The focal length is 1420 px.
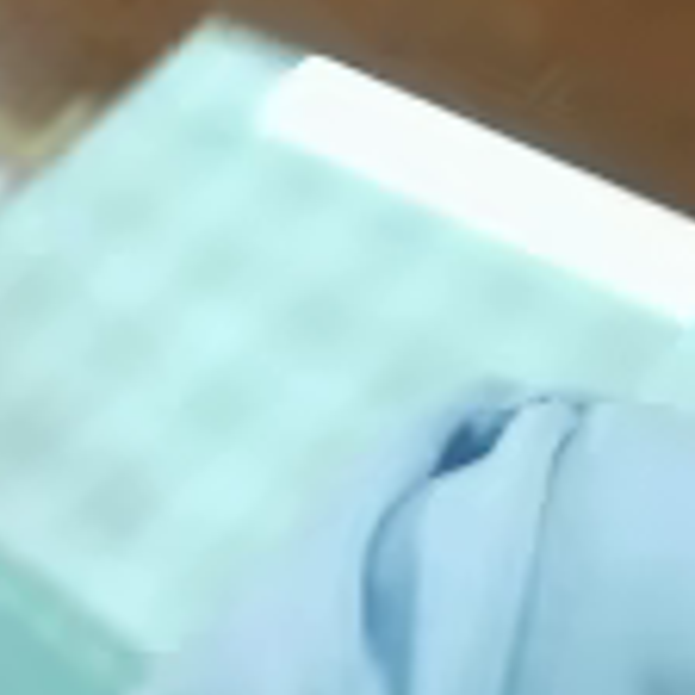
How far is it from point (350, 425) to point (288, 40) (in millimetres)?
299

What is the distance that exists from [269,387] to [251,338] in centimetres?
3.8

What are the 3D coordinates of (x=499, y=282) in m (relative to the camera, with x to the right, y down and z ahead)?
(0.082, -0.035, 0.779)

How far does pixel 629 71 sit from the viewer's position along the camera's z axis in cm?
84.1

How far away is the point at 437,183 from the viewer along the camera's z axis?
831 millimetres

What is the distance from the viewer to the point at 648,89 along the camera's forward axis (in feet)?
2.722

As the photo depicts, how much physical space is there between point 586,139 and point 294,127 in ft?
0.589

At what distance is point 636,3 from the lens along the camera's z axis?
87.2cm

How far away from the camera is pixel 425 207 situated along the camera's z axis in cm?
82.3

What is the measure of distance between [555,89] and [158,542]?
35.2cm

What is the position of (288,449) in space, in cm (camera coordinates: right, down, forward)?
(-3.1, 5.3, 74.4)

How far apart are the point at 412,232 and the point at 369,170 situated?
5.8 centimetres

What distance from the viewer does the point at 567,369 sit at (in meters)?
0.732

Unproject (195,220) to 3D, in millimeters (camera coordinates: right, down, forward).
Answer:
(-90, -74, 859)

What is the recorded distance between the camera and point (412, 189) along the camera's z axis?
2.734 ft

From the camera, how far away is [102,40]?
38.25 inches

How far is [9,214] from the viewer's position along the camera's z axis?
2.949 feet

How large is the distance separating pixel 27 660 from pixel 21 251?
0.277 meters
